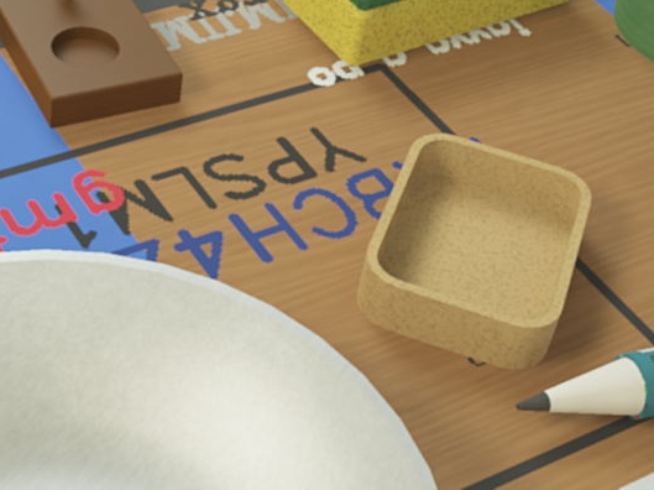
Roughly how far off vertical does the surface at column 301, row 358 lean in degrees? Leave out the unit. 28
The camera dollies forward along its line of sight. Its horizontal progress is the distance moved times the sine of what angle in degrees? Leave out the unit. 47
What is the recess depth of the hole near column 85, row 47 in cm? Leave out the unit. 0.5
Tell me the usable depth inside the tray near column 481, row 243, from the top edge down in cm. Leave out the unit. 1.3
